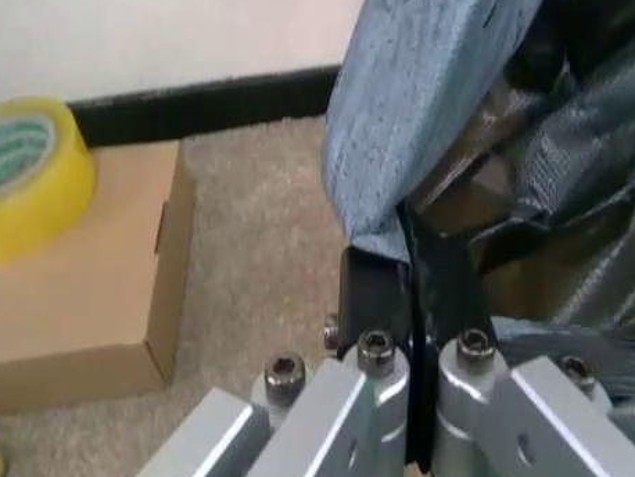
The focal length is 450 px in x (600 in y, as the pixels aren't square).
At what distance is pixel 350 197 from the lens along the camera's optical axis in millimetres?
124

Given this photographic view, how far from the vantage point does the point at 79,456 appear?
1.174 ft

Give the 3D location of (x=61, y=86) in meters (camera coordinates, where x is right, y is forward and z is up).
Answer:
(-0.275, 0.508, 0.123)

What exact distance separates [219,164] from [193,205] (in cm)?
5.4

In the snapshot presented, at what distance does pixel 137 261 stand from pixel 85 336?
0.190 feet

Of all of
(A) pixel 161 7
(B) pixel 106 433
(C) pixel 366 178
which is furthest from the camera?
(A) pixel 161 7

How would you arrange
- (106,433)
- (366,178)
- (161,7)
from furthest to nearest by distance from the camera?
(161,7), (106,433), (366,178)

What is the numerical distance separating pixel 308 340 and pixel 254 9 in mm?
268

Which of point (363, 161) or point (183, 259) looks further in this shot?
point (183, 259)

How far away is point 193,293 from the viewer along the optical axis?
16.97 inches

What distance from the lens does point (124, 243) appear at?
39.7 cm

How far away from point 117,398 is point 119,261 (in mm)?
84

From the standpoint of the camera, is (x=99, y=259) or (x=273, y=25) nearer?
(x=99, y=259)

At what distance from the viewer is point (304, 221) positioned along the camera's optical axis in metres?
0.46

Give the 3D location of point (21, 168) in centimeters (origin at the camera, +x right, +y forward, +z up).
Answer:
(-27.0, 43.5, 4.8)

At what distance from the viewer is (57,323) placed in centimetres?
36.1

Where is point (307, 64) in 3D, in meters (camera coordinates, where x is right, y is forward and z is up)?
(-0.011, 0.516, 0.149)

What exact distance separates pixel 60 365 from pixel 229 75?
28.0 cm

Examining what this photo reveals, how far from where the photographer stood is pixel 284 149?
51.9 cm

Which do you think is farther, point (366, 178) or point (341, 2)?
point (341, 2)

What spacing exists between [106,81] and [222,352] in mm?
275

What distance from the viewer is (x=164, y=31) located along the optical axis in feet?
1.59

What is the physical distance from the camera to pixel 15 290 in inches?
14.94
